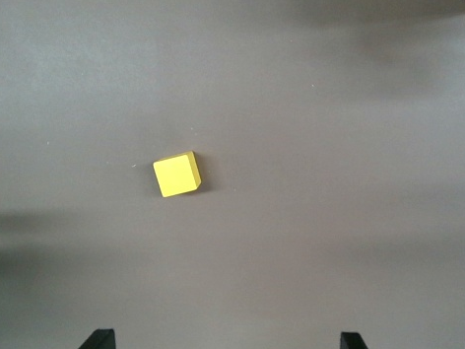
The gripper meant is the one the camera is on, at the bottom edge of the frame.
Left or right of the claw is the block at (x=176, y=174)? Reply in plain English.
Answer: It's left for the block at (x=176, y=174).
How far does the TCP still need to travel forward to reach the level of the block at (x=176, y=174)? Reply in plain English.
Answer: Close to 360 millimetres.
